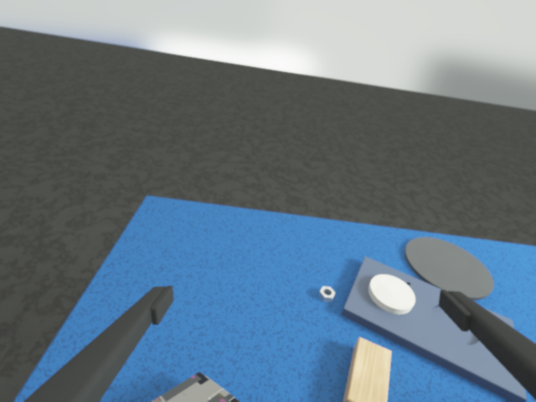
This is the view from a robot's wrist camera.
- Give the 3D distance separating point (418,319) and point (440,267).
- 10.0 cm
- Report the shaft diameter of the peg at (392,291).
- 4.2 cm
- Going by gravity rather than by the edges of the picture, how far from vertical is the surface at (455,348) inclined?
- 90 degrees
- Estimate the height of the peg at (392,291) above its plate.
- 0.7 cm
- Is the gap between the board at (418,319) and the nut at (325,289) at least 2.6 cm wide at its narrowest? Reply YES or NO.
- NO
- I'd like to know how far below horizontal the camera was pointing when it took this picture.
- 33 degrees
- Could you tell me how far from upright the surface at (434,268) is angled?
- 90 degrees
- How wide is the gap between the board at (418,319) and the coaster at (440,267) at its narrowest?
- 0.8 cm
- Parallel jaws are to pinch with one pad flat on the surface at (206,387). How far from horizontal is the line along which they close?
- 49 degrees
